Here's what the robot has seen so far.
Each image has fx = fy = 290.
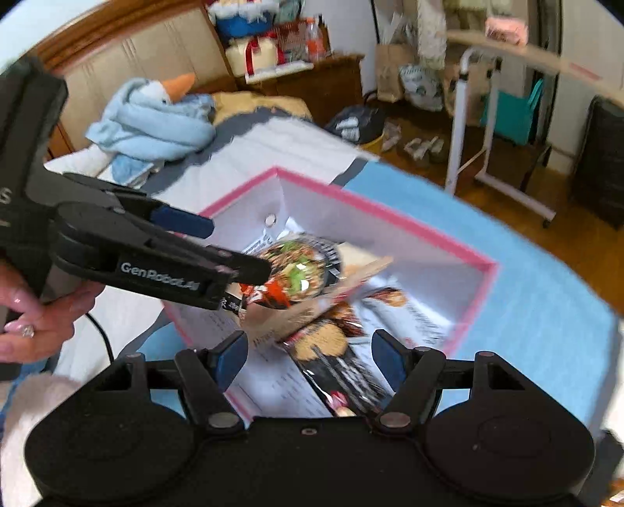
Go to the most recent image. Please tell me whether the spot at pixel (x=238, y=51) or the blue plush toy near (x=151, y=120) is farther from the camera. the spot at pixel (x=238, y=51)
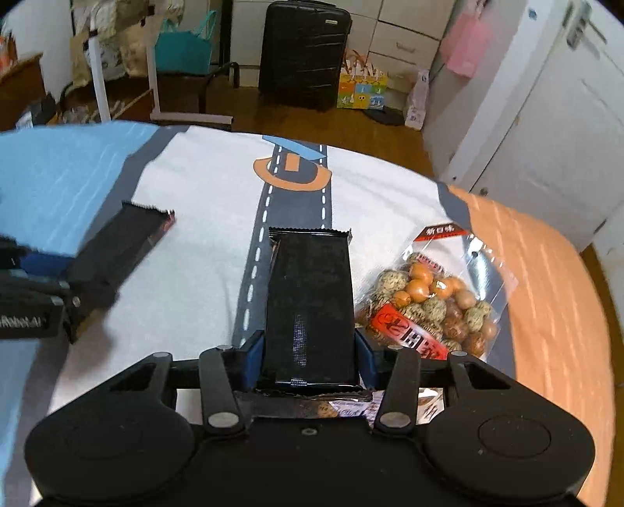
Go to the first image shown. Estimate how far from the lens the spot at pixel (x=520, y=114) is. About 83.8 cm from the camera.
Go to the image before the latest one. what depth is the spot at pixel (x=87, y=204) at About 10.4 cm from the camera.
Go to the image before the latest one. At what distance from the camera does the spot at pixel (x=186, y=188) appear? I'd say 56.5 cm.
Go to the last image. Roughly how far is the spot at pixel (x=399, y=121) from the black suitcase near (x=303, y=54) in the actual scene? Looks like 61.1 cm.
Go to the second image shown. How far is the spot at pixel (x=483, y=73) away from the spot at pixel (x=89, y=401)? About 120.9 cm.
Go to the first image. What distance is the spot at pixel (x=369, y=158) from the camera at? The depth is 50.8 cm.
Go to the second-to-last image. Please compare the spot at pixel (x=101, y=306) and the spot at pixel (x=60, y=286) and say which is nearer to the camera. the spot at pixel (x=60, y=286)
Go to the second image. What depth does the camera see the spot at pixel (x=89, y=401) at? Estimated at 5.2 cm.
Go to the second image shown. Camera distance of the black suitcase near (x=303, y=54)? Looks like 100.7 cm.
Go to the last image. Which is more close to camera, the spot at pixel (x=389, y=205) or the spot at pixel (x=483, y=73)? The spot at pixel (x=389, y=205), by the look of it.
